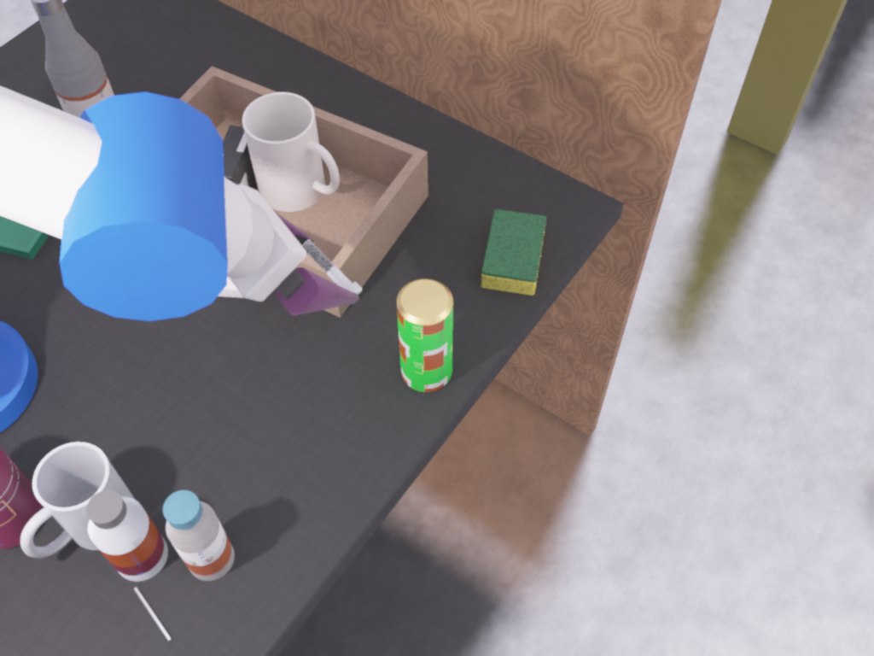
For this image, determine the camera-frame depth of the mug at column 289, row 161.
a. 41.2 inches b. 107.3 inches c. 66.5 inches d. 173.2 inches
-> a
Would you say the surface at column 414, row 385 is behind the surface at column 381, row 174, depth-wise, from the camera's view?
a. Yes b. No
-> b
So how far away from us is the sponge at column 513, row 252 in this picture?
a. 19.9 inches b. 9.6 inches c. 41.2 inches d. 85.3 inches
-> c
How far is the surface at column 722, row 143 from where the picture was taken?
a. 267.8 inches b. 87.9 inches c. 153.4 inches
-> b
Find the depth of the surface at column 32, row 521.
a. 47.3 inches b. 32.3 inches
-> b
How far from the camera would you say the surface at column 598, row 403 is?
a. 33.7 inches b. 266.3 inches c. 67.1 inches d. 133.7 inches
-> c
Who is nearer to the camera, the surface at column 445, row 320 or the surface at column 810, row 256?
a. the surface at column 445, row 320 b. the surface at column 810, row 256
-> a
